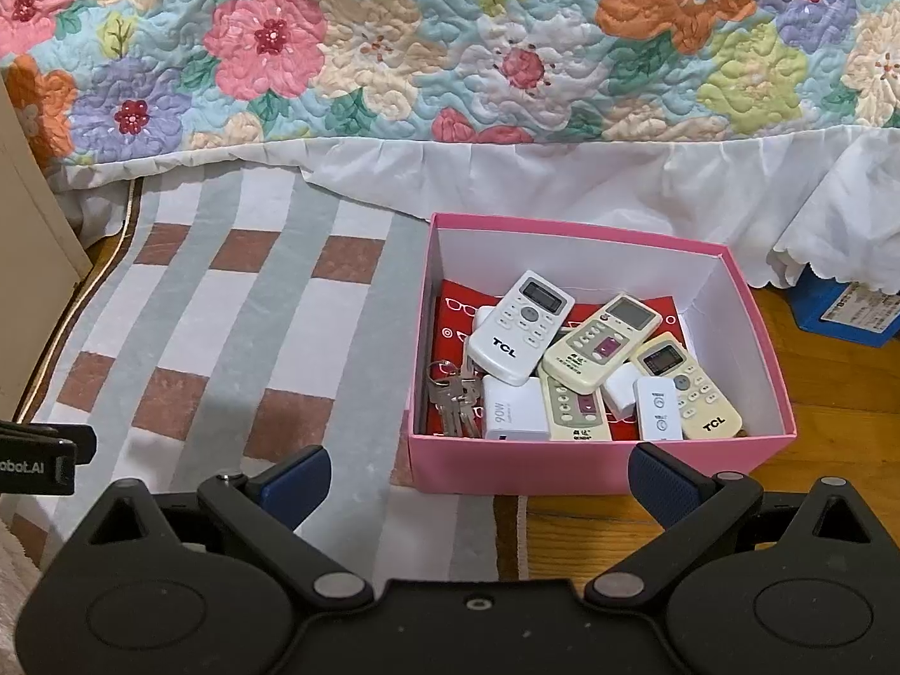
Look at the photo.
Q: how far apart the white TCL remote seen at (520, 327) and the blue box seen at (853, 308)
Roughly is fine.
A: 441mm
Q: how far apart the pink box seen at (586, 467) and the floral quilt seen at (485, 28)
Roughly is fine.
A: 363mm
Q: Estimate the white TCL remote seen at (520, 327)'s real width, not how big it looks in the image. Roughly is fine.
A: 55mm
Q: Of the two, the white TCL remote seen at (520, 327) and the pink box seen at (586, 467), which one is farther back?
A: the white TCL remote
